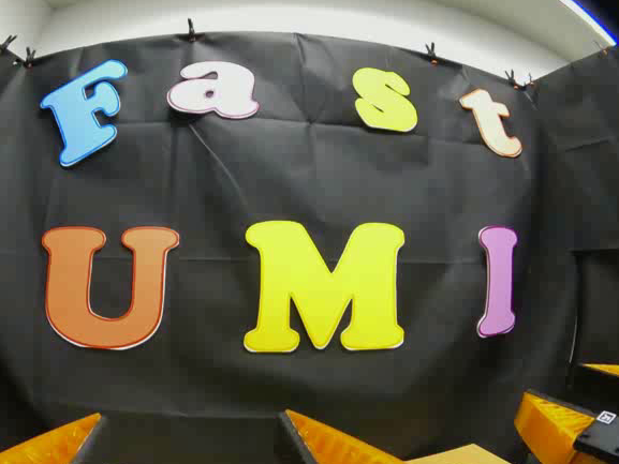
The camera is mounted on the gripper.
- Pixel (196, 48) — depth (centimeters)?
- 40.1 cm
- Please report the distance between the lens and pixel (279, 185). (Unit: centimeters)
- 35.3 cm
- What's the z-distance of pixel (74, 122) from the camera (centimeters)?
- 31.8 cm
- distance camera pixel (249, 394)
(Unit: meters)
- 0.282 m
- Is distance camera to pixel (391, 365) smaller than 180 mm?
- No
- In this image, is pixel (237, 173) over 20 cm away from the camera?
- Yes
